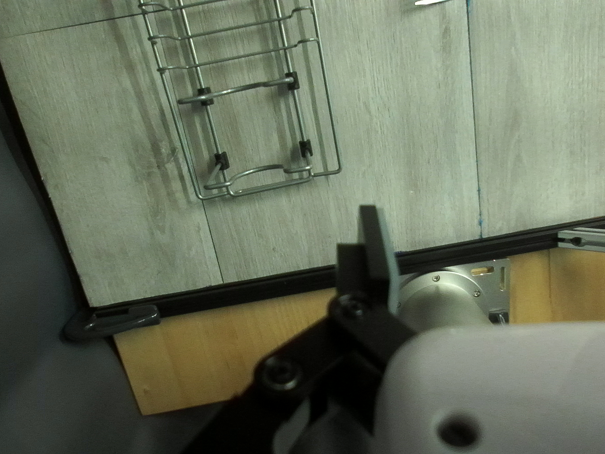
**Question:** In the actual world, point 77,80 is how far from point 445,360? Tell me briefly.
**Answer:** The direct distance between point 77,80 and point 445,360 works out to 496 mm.

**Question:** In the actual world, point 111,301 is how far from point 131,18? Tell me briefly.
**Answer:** The direct distance between point 111,301 and point 131,18 works out to 310 mm.

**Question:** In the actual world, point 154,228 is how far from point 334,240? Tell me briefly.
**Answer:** The direct distance between point 154,228 and point 334,240 works out to 202 mm.

